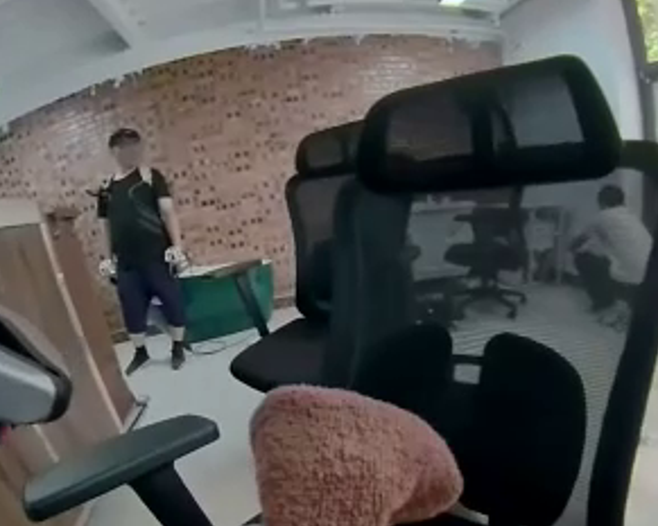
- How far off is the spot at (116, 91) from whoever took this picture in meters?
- ~2.90 metres
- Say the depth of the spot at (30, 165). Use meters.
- ~2.78 metres
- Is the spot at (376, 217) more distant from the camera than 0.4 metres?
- yes
